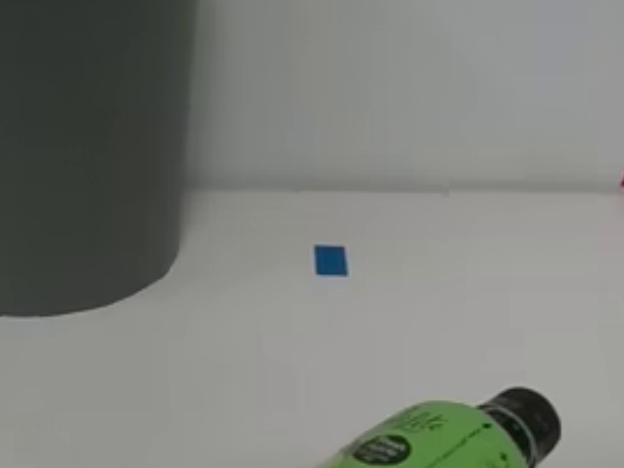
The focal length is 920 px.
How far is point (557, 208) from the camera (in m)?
0.634
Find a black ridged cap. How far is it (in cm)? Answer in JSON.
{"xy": [536, 427], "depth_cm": 35.4}
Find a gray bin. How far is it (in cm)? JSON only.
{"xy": [19, 54], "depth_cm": 41.6}
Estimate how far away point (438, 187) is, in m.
0.662
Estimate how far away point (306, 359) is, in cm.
46.4
